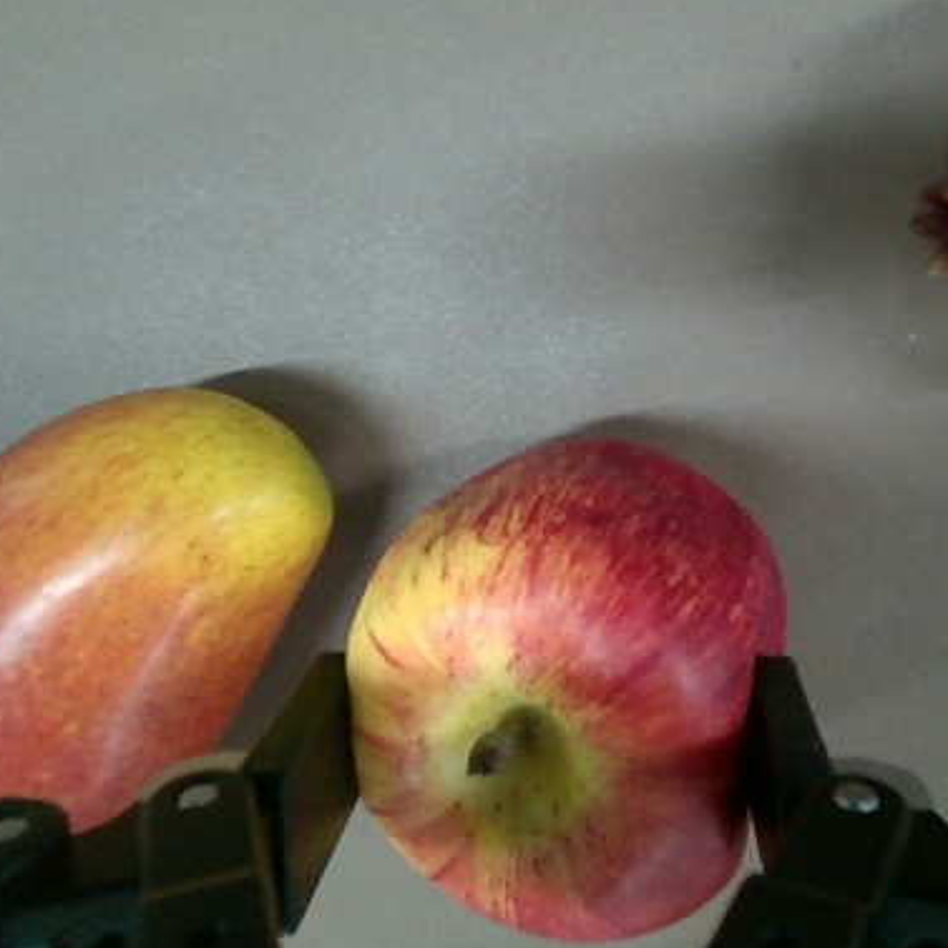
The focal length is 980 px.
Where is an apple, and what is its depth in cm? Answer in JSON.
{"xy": [556, 720], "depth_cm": 13.2}
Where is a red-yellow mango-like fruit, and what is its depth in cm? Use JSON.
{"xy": [54, 619], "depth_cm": 15.3}
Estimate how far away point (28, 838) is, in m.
0.104
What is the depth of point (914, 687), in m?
0.194
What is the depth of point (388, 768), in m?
0.138
